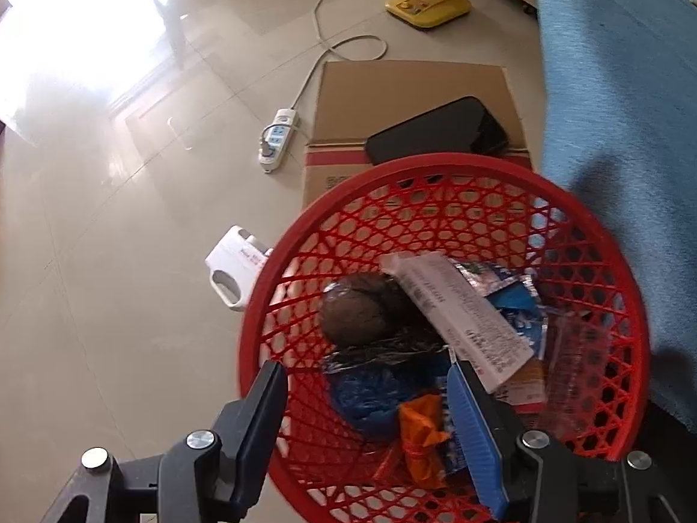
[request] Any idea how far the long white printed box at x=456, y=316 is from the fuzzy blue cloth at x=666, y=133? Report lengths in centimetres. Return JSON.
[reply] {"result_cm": 17.7}
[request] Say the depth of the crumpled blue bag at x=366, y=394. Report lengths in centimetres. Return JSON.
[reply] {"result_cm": 23.2}
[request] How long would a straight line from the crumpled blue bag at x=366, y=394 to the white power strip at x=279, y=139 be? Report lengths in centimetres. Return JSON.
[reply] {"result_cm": 71.4}
